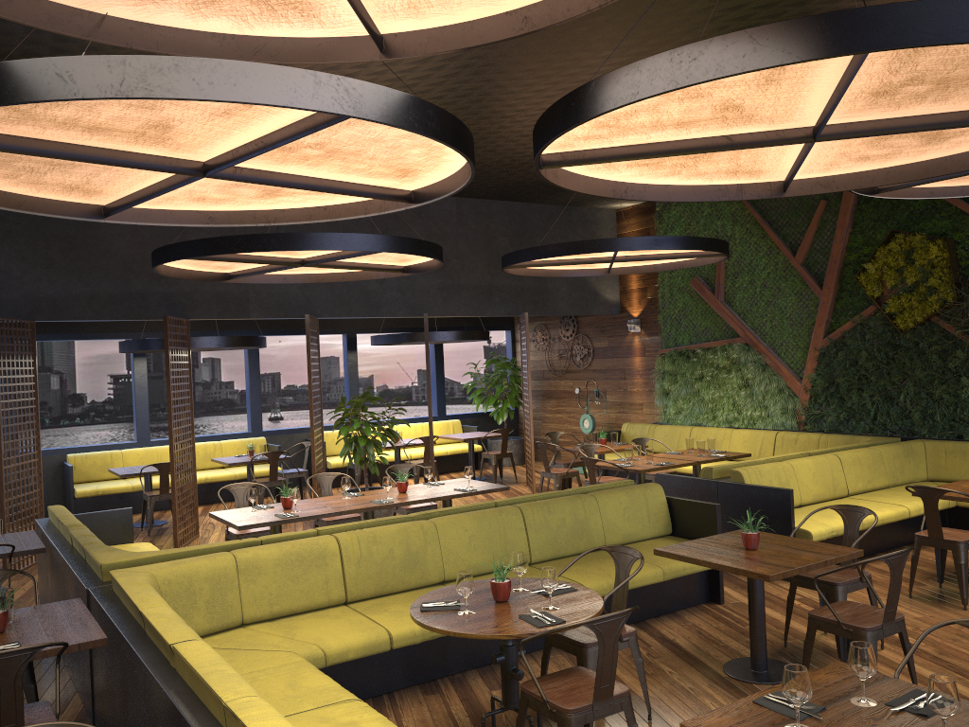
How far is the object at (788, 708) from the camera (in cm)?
295.2
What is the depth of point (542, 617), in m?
4.079
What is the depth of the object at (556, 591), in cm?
455.4
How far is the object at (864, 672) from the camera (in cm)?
297.4
